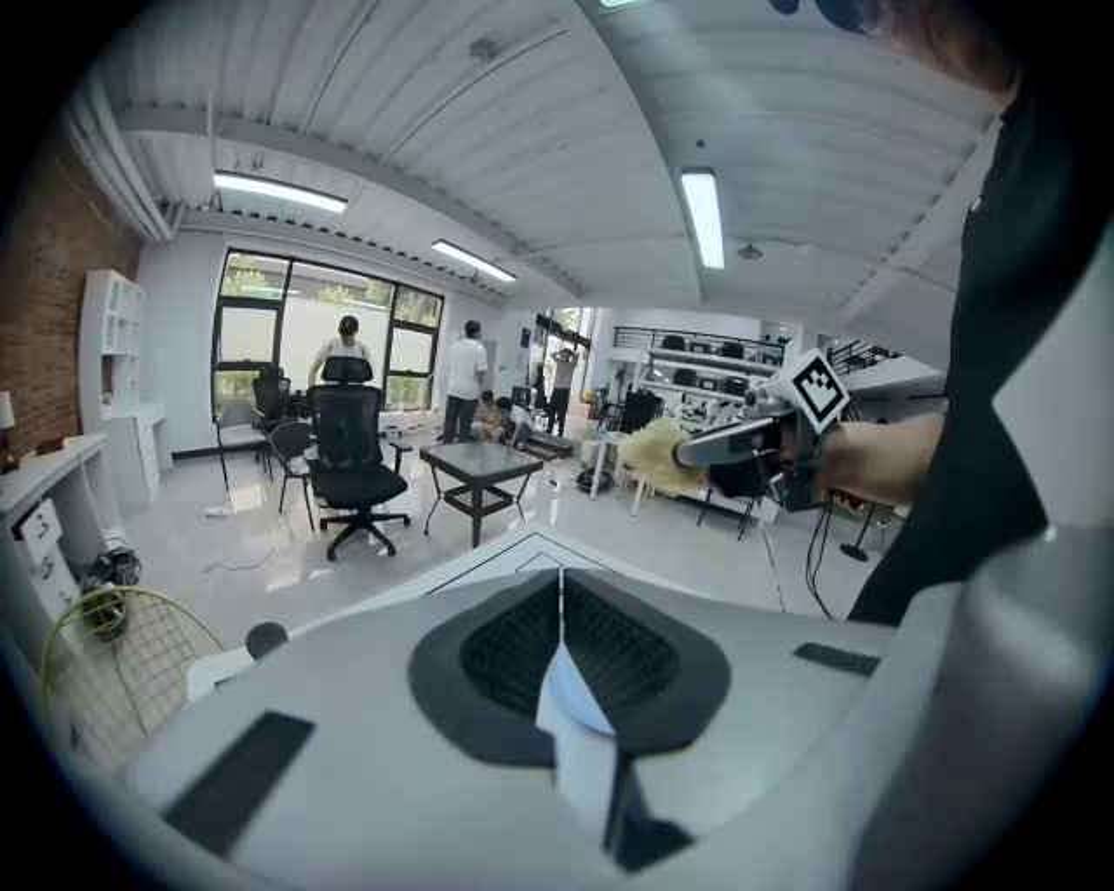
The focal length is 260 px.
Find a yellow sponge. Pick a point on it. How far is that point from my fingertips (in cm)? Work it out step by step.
Where the fingertips would meet: pixel (576, 564), depth ≈ 11.0 cm
Yellow sponge: pixel (648, 453), depth ≈ 27.6 cm
Ahead = object depth − fingertip depth = 27.6 − 11.0 = 16.6 cm
Right of the fingertips ≈ 8.9 cm
Down from the fingertips ≈ -4.3 cm
Straight-line distance = √(ahead² + right² + down²) = √(16.6² + 8.9² + (-4.3)²) = 19.3 cm
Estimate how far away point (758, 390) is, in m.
0.258
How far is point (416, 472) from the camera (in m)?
2.762
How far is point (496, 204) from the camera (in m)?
2.038
